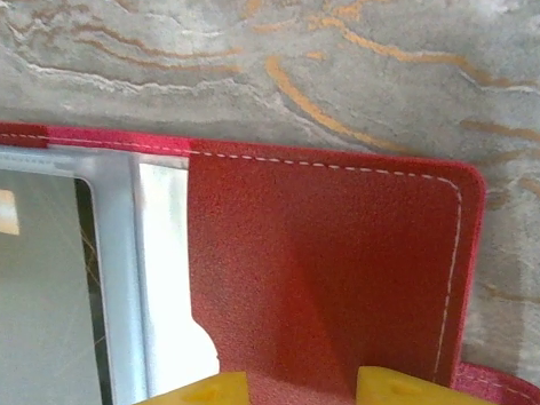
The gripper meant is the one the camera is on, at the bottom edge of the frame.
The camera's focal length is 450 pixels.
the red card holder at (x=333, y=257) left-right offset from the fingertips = Right 0.6 centimetres
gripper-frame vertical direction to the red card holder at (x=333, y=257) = Up
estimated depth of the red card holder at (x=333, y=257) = 9.0 centimetres
